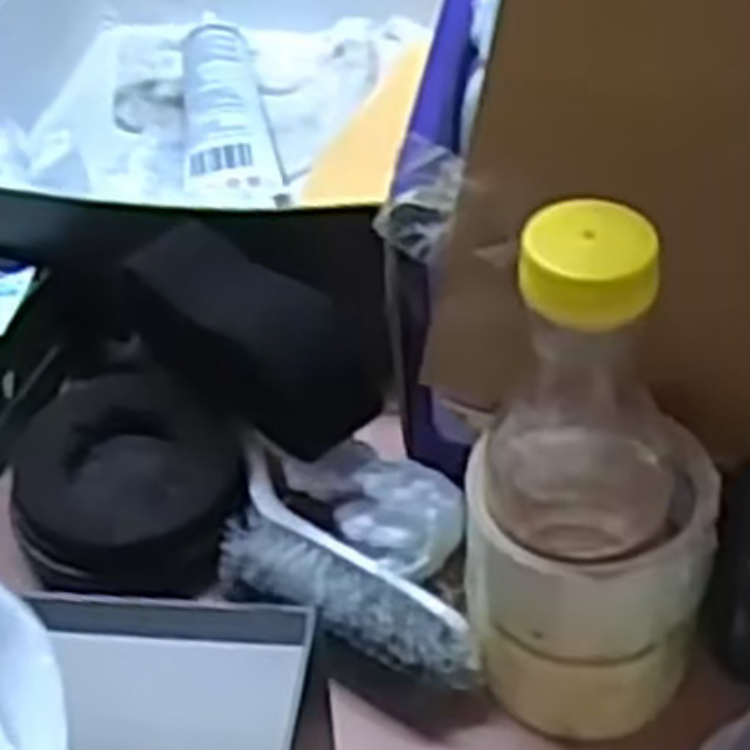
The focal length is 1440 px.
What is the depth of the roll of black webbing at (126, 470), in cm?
58.2
